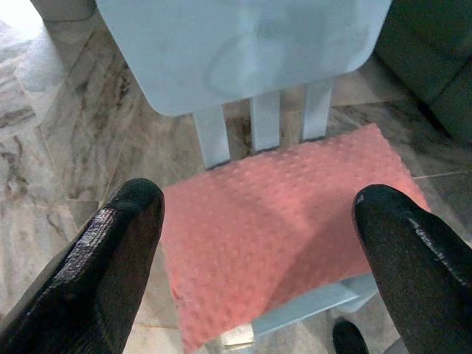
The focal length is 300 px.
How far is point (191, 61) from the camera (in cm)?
35.9
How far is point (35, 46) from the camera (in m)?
1.148
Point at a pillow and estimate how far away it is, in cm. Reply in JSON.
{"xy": [287, 220], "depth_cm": 42.2}
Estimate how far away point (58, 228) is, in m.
0.811
